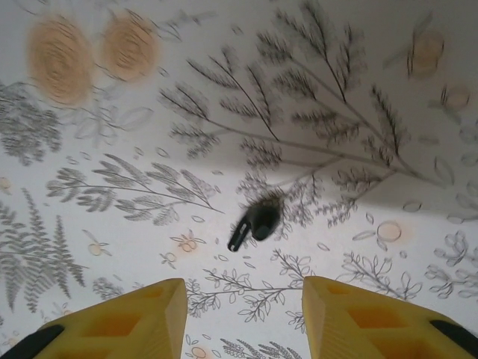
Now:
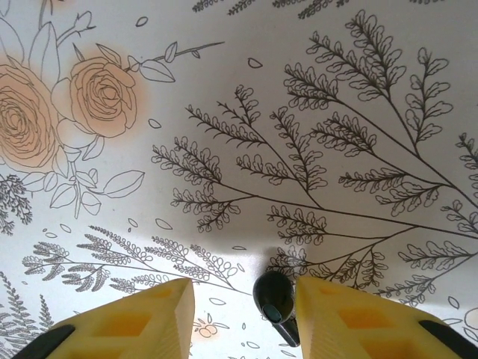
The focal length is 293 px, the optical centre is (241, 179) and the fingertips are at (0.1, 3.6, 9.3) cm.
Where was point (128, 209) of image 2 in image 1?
[136, 140]
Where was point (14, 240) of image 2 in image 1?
[43, 166]
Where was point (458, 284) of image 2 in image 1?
[373, 203]
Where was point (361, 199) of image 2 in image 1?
[306, 134]
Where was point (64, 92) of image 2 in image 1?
[99, 45]
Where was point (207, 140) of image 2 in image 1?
[200, 85]
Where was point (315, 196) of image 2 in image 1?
[274, 131]
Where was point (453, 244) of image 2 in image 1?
[369, 171]
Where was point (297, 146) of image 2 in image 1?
[263, 92]
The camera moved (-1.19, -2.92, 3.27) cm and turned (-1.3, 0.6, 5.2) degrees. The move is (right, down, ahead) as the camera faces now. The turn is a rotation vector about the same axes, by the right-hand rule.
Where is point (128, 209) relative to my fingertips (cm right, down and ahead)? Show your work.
In image 1: (136, 140)
Lens distortion: small
With the camera's turn undone = (136, 140) rotated by (1.3, -0.6, -5.2) degrees = (129, 143)
Parallax in y = 143 - 209 = -66 px
Pixels from centre = 143 - 179 = -36 px
Depth = (focal length · move down - pixels from centre · move ahead) / parallax = (293 · (-2.92) - (-36) · 3.27) / (-66) = (-855.56 - (-117.72)) / (-66) = -737.84 / (-66) = 11.2 cm
Right of the camera = (x - centre x) · depth / focal length = (128 - 241) · 11.2 / 293 = -4.3 cm
Down from the camera = (y - centre y) · depth / focal length = (209 - 179) · 11.2 / 293 = 1.1 cm
From the fingertips = (right, down, depth) - fingertips = (-4.3, 1.1, 11.2) - (0.1, 3.6, 9.3) = (-4.4, -2.5, 1.9) cm
Is that point where the fingertips would close? no
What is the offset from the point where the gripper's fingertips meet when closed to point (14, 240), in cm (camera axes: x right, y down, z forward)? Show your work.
In image 1: (43, 166)
Lens distortion: small
With the camera's turn undone = (43, 166) rotated by (1.3, -0.6, -5.2) degrees = (38, 178)
Parallax in y = 178 - 240 = -62 px
Pixels from centre = 178 - 179 = -1 px
Depth = (focal length · move down - pixels from centre · move ahead) / parallax = (293 · (-2.92) - (-1) · 3.27) / (-62) = (-855.56 - (-3.27)) / (-62) = -852.29 / (-62) = 13.7 cm
Right of the camera ≈ -10.8 cm
Down from the camera ≈ 2.9 cm
From the fingertips = (right, down, depth) - fingertips = (-10.8, 2.9, 13.7) - (0.1, 3.6, 9.3) = (-10.9, -0.7, 4.4) cm
Is that point where the fingertips would close? no
